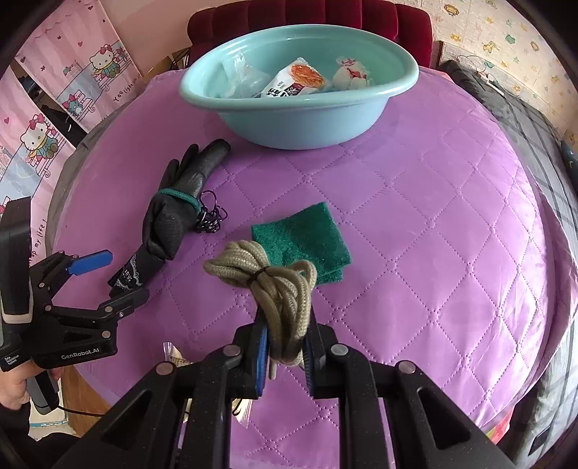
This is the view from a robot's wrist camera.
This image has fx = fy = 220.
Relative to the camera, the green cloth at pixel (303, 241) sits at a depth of 7 inches.
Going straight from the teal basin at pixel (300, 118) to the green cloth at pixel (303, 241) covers 4 inches.
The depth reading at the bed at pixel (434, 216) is 7 inches.
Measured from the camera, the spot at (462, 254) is 6 inches away.
